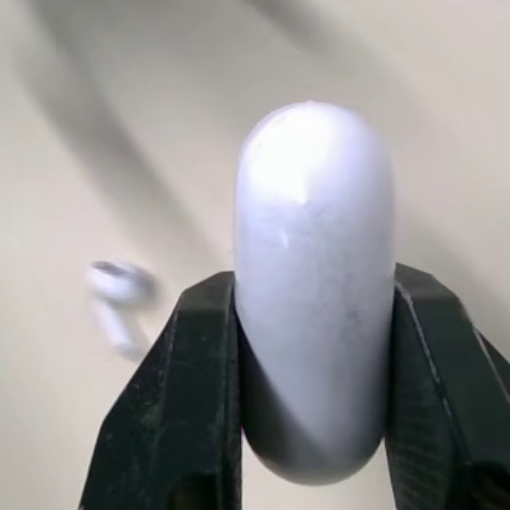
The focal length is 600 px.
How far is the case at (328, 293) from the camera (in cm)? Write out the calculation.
Physical size ≈ 2.0 cm
Opposite edges: (234, 293), (393, 293)
Size in the image = 393 - 234 = 159 px
Depth = focal length × physical size / size in the image = 600 × 2.0 / 159 = 7.5 cm
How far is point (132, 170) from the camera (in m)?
0.215
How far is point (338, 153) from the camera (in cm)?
7.1
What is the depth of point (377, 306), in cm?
7.3
